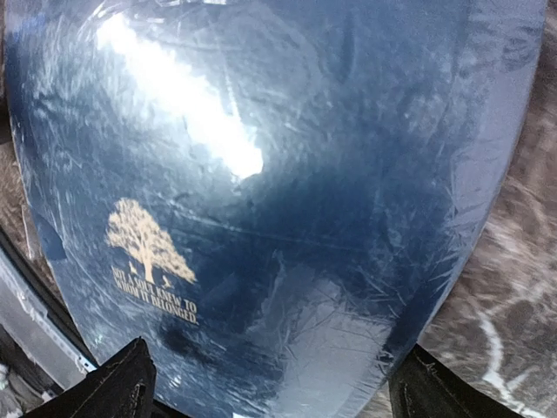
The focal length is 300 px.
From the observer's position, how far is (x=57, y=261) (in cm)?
11.4

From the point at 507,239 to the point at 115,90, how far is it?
4.44 inches

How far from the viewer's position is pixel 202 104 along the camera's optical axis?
0.06 meters

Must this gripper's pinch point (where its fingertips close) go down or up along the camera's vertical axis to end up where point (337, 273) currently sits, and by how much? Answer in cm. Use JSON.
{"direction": "up", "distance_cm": 3.6}

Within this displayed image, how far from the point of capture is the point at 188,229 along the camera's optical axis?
0.08 meters

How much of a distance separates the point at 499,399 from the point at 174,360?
0.15 m

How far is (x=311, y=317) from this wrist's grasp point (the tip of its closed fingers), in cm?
2.9

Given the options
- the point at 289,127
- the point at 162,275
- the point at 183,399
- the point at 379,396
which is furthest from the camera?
the point at 183,399

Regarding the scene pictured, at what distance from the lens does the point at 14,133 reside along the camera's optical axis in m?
0.10

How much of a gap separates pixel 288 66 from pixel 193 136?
0.03m

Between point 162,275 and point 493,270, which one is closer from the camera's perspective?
point 493,270

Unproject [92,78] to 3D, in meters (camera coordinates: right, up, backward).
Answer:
(-0.049, 0.036, -0.067)

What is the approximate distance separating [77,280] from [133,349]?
0.06 metres

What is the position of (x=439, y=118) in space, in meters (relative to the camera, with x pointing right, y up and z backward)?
(0.034, 0.018, -0.051)

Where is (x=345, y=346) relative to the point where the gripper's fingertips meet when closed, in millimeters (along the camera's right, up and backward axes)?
(22, 12, 14)

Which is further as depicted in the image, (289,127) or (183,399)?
(183,399)

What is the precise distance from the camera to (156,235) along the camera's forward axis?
8.2cm

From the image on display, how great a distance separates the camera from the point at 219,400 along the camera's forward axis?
0.12 meters

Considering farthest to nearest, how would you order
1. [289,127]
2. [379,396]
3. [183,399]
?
[183,399] > [379,396] > [289,127]

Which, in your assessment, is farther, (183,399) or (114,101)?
(183,399)

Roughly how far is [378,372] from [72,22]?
0.470 feet

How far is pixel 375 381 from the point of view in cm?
8.5

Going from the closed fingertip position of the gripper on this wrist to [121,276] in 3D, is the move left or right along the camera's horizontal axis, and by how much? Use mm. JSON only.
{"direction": "left", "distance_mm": 55}

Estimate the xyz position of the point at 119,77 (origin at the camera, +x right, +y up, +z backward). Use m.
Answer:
(-0.039, 0.034, -0.065)

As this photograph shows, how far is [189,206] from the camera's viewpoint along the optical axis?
0.07 meters

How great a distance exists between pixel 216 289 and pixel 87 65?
7.5 centimetres

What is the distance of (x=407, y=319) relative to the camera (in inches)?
2.78
